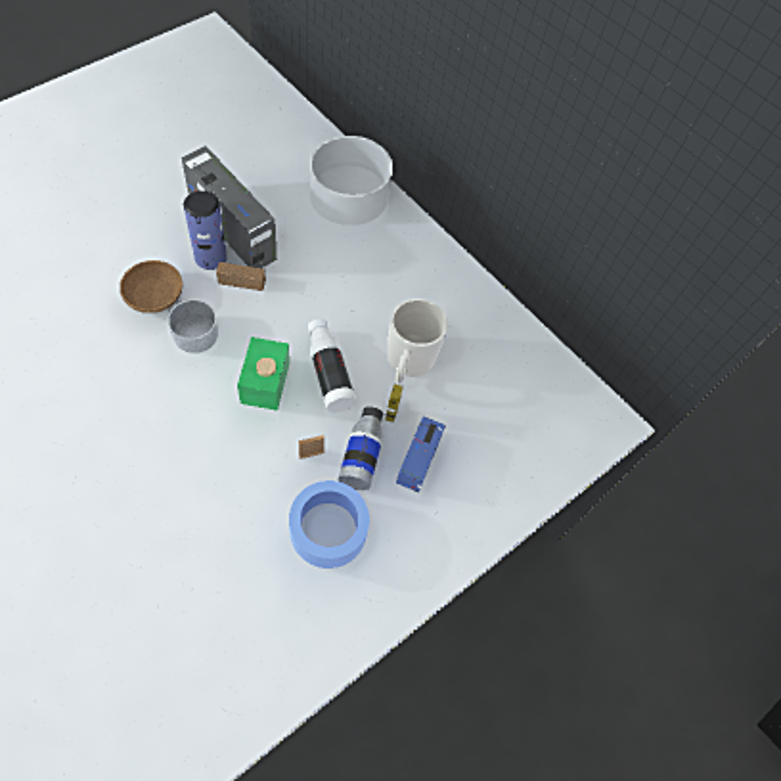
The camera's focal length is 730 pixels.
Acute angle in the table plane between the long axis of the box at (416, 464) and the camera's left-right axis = 68°
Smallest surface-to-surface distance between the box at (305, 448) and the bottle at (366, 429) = 0.030 meters
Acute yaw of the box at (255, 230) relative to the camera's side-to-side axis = 50°
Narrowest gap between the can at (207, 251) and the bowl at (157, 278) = 0.040 meters
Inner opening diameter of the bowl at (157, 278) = 0.091 meters
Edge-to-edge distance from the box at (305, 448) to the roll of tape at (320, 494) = 0.057 meters
